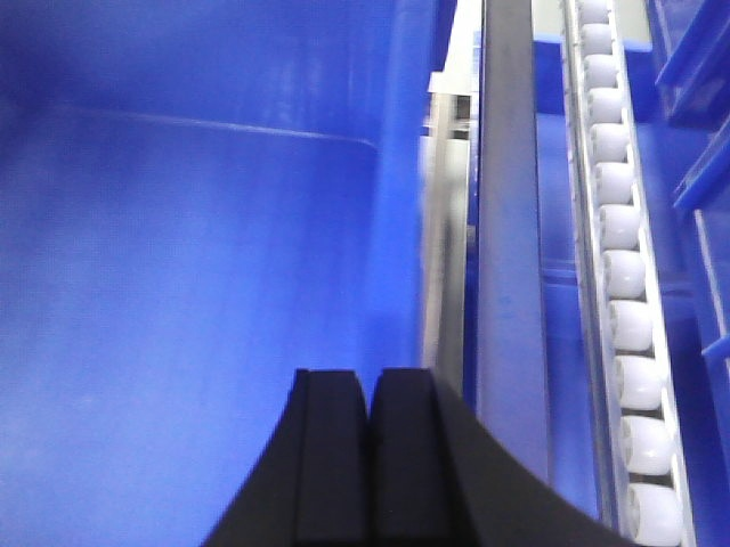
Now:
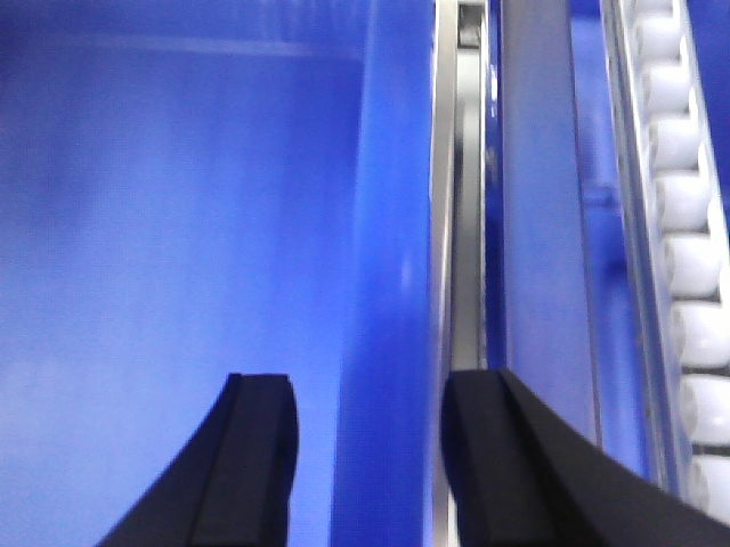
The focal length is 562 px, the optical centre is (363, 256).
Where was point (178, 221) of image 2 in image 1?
[214, 263]
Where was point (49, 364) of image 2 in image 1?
[98, 374]
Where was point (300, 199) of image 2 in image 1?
[315, 252]
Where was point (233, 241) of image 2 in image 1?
[258, 282]
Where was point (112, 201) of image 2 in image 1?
[160, 244]
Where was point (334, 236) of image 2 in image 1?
[341, 283]
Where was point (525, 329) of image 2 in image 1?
[493, 364]
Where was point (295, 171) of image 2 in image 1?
[312, 229]
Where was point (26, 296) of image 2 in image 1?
[82, 318]
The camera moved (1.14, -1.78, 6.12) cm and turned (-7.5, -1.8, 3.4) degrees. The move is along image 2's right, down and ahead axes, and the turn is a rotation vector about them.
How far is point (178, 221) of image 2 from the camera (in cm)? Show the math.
Same point in image 1: (214, 263)
Lens distortion: small
With the camera's turn undone = (214, 263) rotated by (7.5, 1.8, -3.4) degrees = (230, 198)
Parallax in x = 230 - 178 = 52 px
Pixels from centre = 230 - 363 = -133 px
Depth = (focal length · move right - pixels from centre · move ahead) / parallax = (562 · 1.14 - (-133) · 6.12) / 52 = (640.68 - (-813.96)) / 52 = 1454.64 / 52 = 28.0 cm
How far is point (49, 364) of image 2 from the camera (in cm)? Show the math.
Same point in image 1: (98, 374)
Lens distortion: small
With the camera's turn undone = (98, 374) rotated by (7.5, 1.8, -3.4) degrees = (129, 312)
Parallax in x = 129 - 49 = 80 px
Pixels from centre = 129 - 363 = -234 px
Depth = (focal length · move right - pixels from centre · move ahead) / parallax = (562 · 1.14 - (-234) · 6.12) / 80 = (640.68 - (-1432.08)) / 80 = 2072.76 / 80 = 25.9 cm
